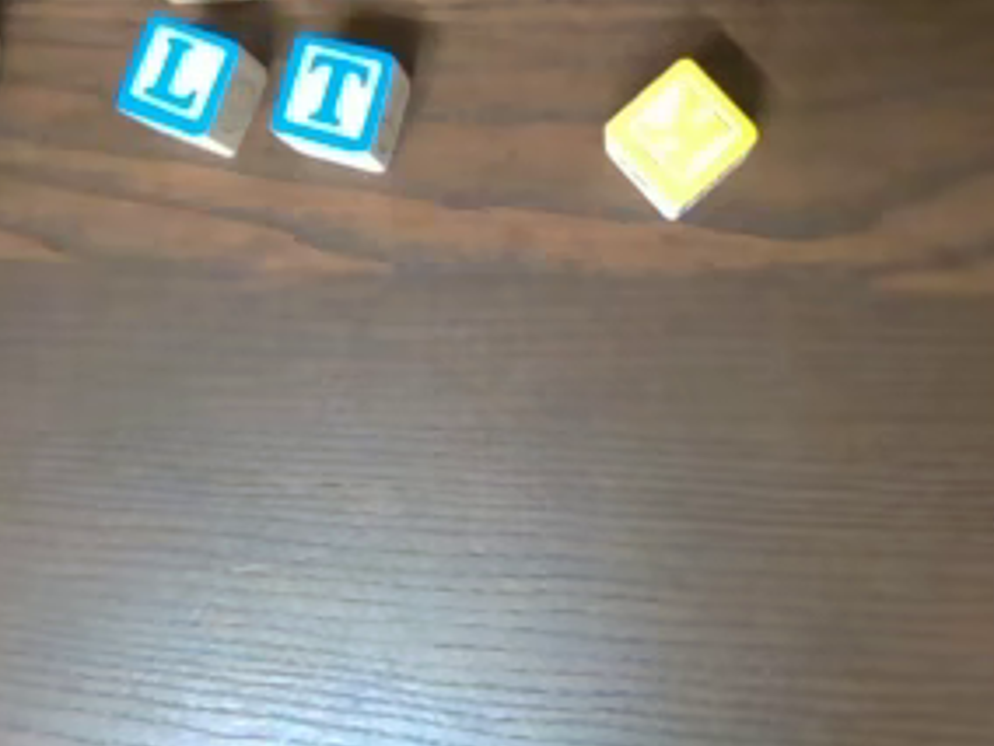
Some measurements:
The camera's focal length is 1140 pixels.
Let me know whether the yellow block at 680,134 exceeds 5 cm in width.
Nope

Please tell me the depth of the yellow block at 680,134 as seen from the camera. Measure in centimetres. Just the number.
30.4

